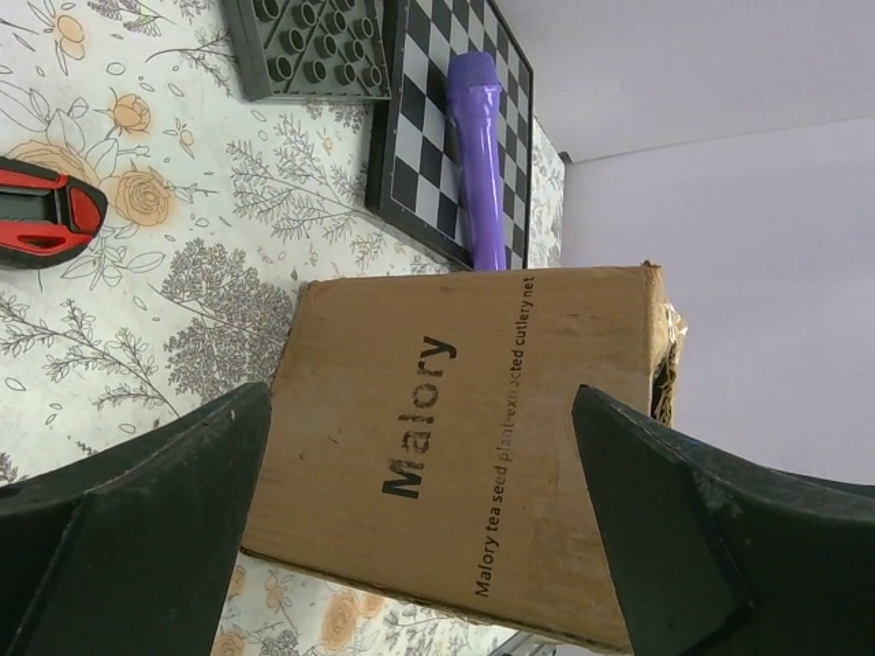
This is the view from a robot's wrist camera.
Input: Ignoring the half of the frame that the black-and-red cutter is in, which half remains to look at, left or right?
Options: left | right
Output: right
Input: If I push the black-and-red cutter from its left side, will it move toward the centre or away from the centre of the photo?
Options: toward the centre | away from the centre
Output: toward the centre
